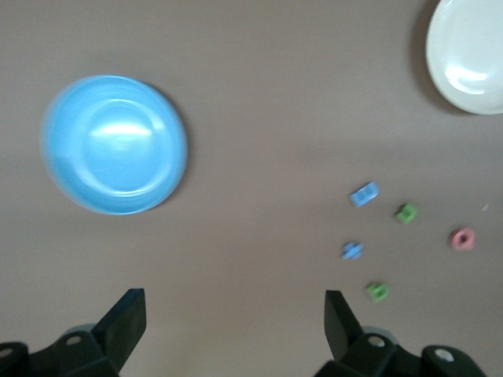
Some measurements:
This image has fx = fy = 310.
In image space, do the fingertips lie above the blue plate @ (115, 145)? No.
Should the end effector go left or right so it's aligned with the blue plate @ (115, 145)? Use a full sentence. In the photo, the blue plate @ (115, 145) is found to the left of the gripper.
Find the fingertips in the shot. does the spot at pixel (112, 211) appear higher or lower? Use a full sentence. In the shot, the spot at pixel (112, 211) appears higher than the fingertips.
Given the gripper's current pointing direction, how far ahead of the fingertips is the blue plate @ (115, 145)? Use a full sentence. Projected onto the approach axis, the distance from the fingertips to the blue plate @ (115, 145) comes to 299 mm.
